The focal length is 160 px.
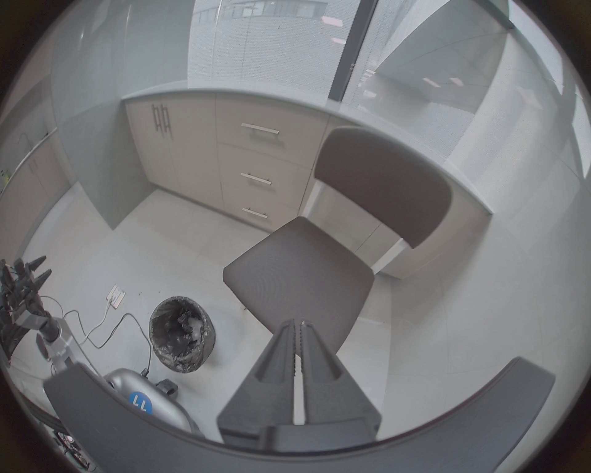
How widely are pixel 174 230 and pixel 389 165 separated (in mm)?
1195

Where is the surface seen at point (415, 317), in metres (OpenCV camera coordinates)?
(0.658, 0.436, 0.687)

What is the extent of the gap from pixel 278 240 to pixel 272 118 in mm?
428

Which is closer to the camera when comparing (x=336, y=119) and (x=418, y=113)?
(x=336, y=119)

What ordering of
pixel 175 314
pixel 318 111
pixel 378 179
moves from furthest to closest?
pixel 175 314 > pixel 318 111 > pixel 378 179

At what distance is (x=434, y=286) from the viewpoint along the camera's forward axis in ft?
2.11

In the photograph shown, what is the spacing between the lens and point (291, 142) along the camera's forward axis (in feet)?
1.75

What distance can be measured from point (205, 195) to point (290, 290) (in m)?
0.84

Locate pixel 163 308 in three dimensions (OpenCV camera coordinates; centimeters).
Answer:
(-49.7, 27.0, 46.3)

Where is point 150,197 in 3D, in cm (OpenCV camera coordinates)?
(-120.3, -33.1, 101.6)

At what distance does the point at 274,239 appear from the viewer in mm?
511

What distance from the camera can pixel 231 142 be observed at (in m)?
0.59

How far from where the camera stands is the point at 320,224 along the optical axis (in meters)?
0.80

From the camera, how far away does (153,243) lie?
0.82 m

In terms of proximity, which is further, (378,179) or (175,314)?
(175,314)

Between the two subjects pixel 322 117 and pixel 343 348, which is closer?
pixel 322 117

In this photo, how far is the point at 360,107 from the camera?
71.1 centimetres

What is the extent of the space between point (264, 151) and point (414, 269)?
102.8cm

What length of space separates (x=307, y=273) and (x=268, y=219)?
1.707ft

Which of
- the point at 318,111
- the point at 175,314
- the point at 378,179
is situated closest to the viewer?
the point at 378,179

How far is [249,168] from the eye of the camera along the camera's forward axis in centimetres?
67.5

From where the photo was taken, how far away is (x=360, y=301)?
17.35 inches

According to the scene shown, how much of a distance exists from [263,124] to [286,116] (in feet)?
0.32
